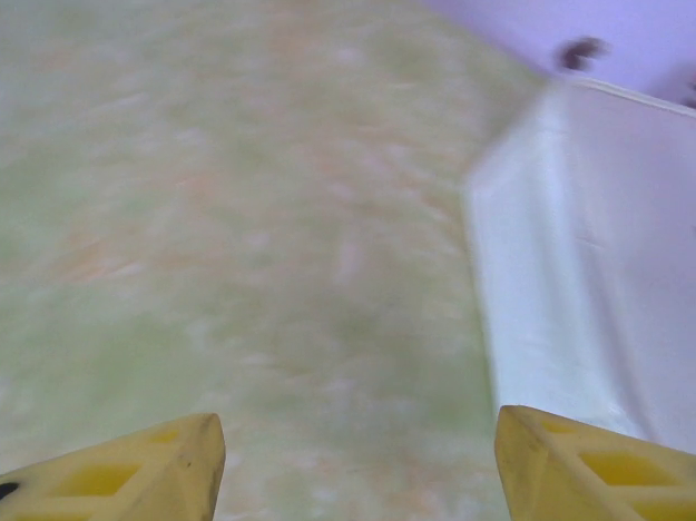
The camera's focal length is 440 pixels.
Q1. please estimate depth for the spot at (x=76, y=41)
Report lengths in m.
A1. Its depth is about 0.273m.

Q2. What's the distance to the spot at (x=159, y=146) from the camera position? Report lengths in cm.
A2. Somewhere near 26.2cm.

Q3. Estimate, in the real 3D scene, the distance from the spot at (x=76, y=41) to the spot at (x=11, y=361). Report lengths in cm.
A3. Close to 20.1cm.

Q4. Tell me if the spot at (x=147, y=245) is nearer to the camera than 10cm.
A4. no

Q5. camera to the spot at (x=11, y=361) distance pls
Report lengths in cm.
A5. That's 19.6cm.

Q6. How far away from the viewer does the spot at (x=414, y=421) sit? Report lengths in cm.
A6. Estimated at 24.2cm.

